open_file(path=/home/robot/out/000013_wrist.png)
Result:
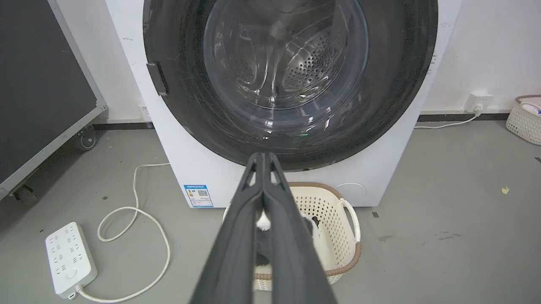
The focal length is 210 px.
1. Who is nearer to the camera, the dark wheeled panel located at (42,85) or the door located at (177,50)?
door
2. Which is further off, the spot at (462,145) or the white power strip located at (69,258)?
spot at (462,145)
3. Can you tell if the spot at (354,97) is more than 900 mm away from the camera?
no
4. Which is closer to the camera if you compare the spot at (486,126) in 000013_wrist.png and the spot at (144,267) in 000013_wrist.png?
spot at (144,267) in 000013_wrist.png
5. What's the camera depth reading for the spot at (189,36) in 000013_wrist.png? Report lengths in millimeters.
358
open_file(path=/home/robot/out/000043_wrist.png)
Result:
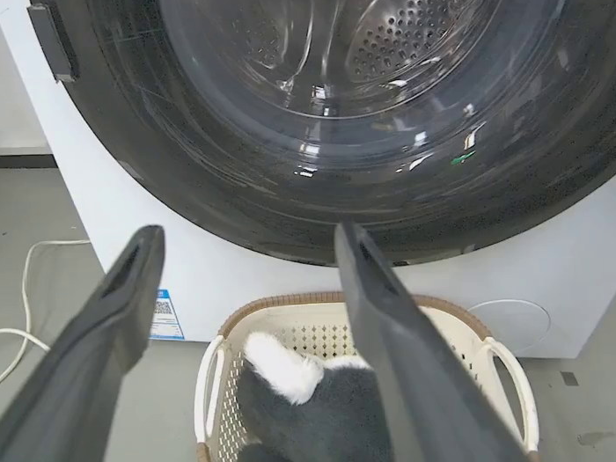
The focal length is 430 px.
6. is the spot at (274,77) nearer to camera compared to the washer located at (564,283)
yes
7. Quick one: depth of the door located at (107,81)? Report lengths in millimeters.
341
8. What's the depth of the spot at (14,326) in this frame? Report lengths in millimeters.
687
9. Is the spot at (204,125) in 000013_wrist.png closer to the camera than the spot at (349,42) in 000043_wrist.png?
no
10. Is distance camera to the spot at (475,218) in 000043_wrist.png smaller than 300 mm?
no
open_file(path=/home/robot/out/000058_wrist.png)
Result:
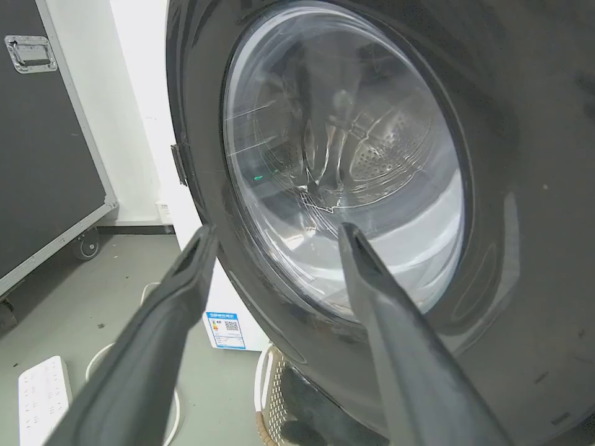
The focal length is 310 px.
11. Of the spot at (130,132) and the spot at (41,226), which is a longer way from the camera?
spot at (130,132)
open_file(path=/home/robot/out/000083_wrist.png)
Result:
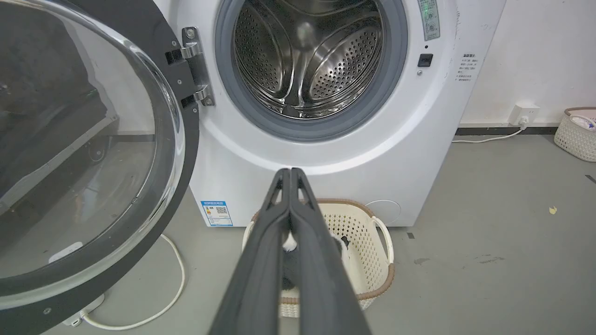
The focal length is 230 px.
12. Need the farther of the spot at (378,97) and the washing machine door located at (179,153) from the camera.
spot at (378,97)
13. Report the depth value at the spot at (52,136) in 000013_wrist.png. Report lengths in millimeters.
801
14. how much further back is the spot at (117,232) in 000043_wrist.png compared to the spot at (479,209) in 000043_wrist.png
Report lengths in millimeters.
99
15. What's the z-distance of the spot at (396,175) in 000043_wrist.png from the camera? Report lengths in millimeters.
391
